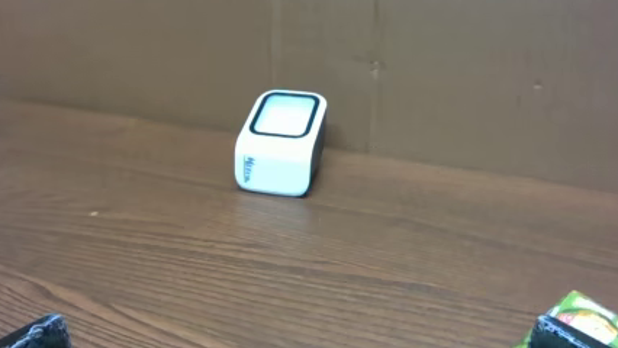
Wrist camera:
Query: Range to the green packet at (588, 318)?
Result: 30.3 centimetres
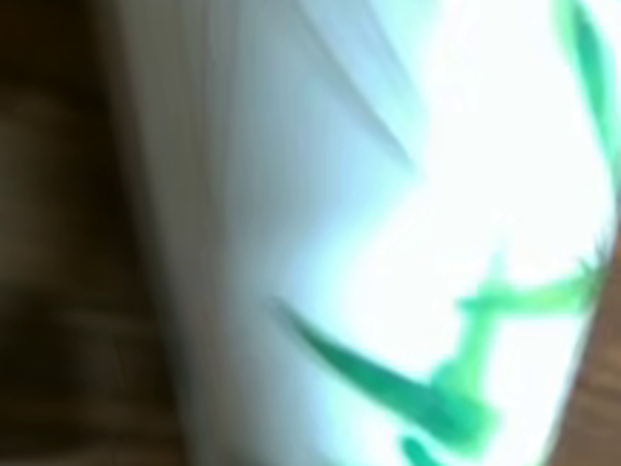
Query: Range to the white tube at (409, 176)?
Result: 6.4 centimetres
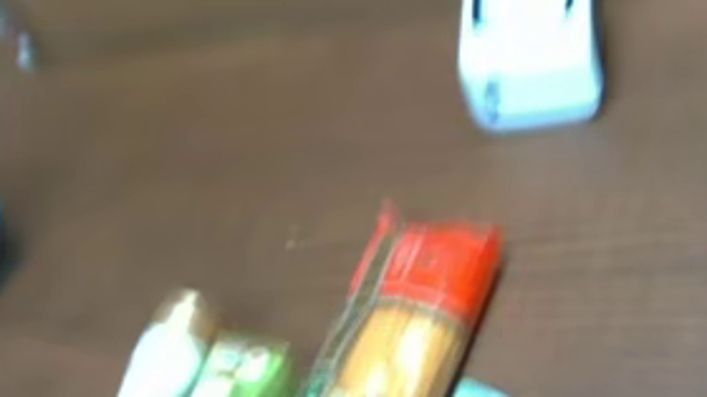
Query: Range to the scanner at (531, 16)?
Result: 53.6 centimetres
